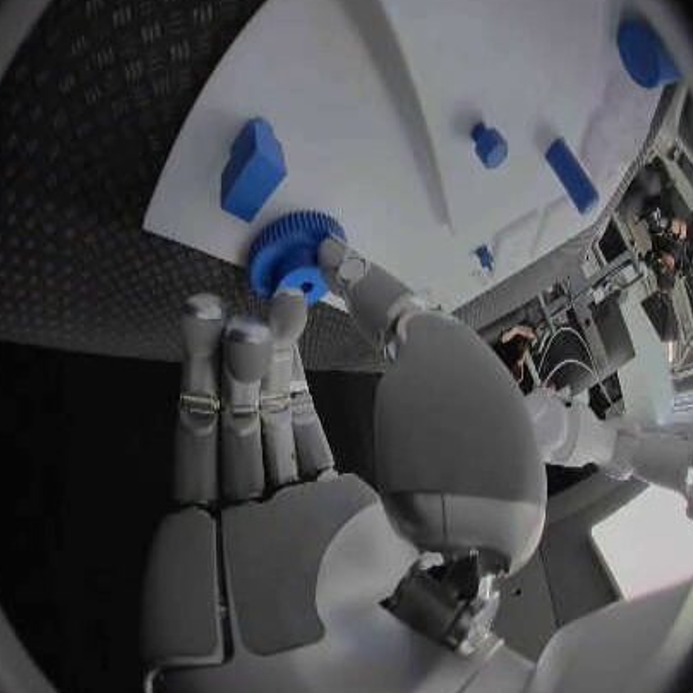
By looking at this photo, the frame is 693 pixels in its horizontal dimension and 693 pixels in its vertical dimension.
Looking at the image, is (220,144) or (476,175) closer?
(220,144)

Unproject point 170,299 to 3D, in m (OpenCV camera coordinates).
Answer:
(-0.115, -0.025, 0.124)

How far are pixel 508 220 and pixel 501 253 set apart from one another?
41mm

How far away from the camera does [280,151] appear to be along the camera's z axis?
0.063 m

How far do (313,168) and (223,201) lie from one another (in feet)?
0.148

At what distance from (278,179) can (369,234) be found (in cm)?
8.8

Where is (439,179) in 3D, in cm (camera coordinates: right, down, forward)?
(4.7, -6.6, 9.8)

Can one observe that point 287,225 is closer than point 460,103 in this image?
No

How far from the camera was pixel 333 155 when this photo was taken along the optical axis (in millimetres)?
86

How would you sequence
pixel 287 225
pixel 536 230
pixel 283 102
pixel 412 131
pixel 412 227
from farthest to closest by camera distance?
1. pixel 536 230
2. pixel 412 227
3. pixel 287 225
4. pixel 412 131
5. pixel 283 102

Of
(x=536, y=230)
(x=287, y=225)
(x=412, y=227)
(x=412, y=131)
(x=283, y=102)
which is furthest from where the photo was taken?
(x=536, y=230)

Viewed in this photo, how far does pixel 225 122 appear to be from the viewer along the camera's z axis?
59mm

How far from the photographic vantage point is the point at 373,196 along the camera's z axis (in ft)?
0.373

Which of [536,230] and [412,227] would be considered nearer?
[412,227]

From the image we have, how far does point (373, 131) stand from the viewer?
0.266 feet

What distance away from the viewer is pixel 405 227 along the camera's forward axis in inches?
5.65

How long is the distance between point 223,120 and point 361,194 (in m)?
0.071

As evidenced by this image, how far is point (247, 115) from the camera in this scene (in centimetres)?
6.1

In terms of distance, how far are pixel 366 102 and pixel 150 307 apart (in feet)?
0.518

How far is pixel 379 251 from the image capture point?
159 mm

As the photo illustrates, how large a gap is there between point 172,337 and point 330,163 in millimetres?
161

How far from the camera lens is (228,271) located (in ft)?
0.426

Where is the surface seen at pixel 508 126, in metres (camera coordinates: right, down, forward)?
(0.077, -0.082, 0.074)
